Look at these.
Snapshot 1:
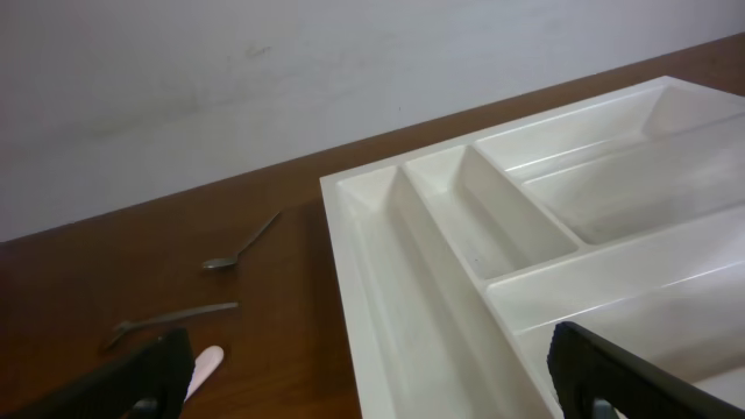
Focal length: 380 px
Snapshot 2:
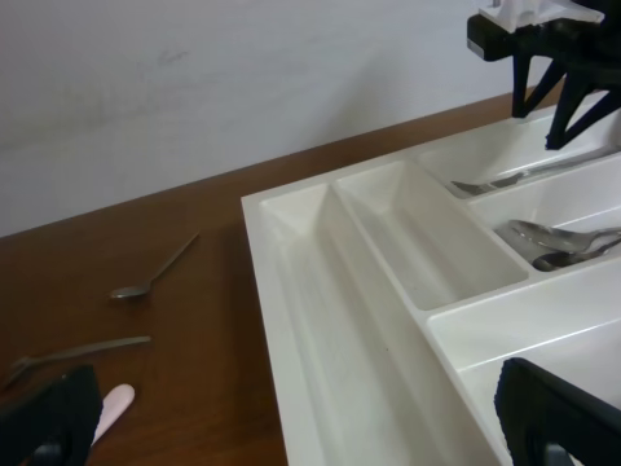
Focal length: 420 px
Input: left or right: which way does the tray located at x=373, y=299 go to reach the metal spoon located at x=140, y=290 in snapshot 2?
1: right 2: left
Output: 2
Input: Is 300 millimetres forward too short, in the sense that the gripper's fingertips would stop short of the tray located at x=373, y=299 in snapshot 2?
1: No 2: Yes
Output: 1
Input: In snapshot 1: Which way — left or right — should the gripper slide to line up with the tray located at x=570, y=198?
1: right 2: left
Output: 1
